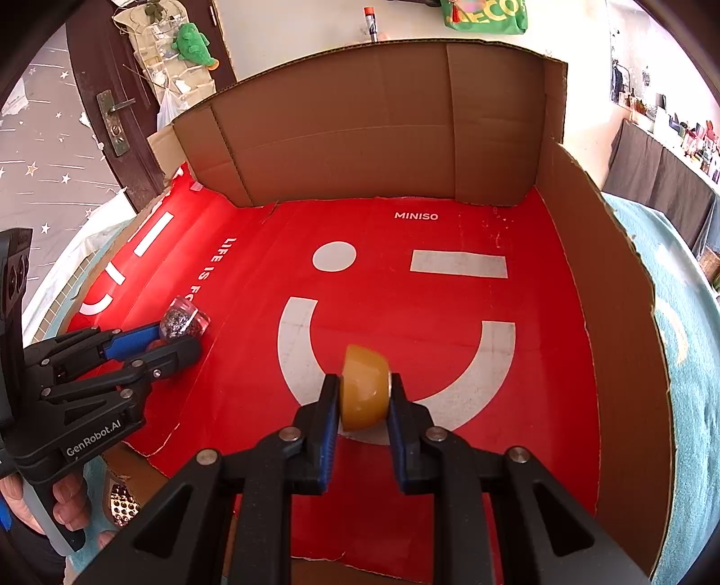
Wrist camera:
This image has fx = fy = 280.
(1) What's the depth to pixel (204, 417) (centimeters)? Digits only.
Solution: 13.4
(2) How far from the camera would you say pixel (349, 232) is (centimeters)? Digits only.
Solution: 21.1
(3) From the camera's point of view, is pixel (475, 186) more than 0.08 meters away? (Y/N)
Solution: Y
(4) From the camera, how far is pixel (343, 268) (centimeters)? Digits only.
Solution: 18.8
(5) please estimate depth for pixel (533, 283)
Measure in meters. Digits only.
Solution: 0.146
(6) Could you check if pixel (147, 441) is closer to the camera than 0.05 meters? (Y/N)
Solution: N
